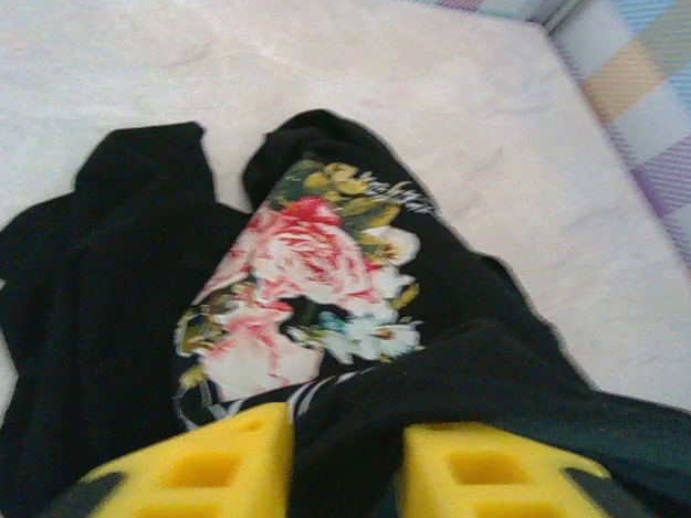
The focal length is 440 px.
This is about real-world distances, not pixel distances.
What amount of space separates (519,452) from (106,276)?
9.60 inches

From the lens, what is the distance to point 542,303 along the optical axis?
445 millimetres

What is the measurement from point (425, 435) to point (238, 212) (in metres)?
0.262

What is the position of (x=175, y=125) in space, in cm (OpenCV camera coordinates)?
(-12.9, -10.2, 32.7)

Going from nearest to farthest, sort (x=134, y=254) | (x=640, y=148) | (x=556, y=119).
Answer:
1. (x=134, y=254)
2. (x=556, y=119)
3. (x=640, y=148)

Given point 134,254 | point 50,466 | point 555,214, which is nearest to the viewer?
point 50,466

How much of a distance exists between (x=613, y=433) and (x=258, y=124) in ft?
1.230

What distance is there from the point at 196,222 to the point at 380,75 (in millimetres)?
309

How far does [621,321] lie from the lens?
19.10 inches

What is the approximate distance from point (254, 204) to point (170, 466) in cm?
29.5

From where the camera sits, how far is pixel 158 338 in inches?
10.16

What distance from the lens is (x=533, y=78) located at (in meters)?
0.636

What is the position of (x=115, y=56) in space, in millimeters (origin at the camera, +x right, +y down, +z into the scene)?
(-194, -171, 361)

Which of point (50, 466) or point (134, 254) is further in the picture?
point (134, 254)

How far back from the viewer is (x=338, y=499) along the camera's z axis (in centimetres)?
9.1

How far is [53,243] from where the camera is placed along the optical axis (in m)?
0.257

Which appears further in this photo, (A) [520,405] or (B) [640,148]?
(B) [640,148]

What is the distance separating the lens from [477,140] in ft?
1.690

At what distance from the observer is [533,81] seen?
63.3 centimetres

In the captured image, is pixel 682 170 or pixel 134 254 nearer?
pixel 134 254

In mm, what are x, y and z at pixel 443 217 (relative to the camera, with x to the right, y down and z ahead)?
(99, -42, 439)

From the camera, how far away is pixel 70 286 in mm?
240

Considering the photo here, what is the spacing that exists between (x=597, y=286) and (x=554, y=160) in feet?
0.577
